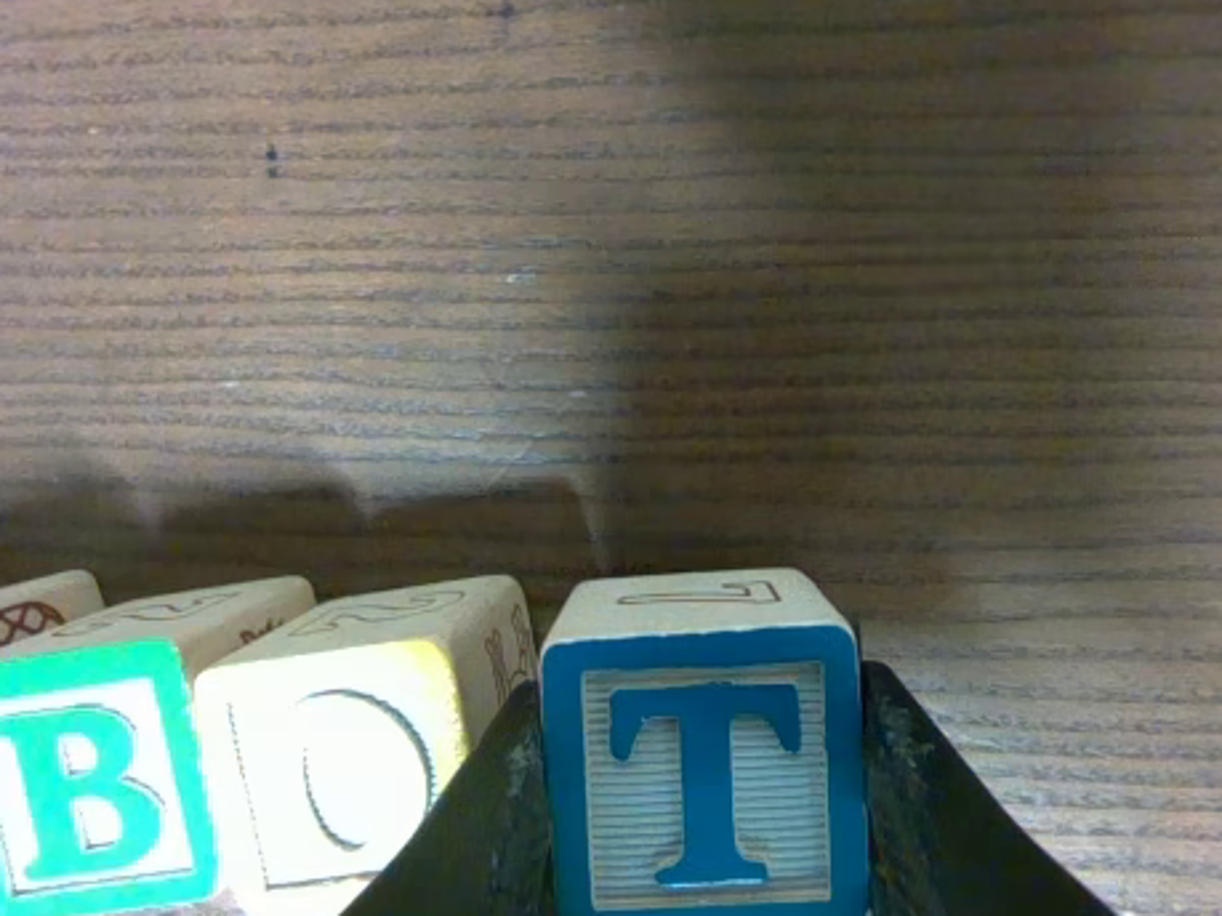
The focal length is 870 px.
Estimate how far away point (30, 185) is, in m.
0.122
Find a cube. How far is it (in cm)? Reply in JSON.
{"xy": [347, 709], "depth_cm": 9.2}
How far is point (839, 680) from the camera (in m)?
0.082
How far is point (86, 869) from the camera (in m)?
0.095
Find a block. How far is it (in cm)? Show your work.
Location: (701, 661)
Edge pixels: (548, 758), (862, 743)
Span in pixels = √((862 − 548)² + (758 − 743)²) = 314 px
True span ≈ 3.0 cm
Depth = focal length × true span / span in pixels = 870 × 3.0 / 314 = 8.3 cm
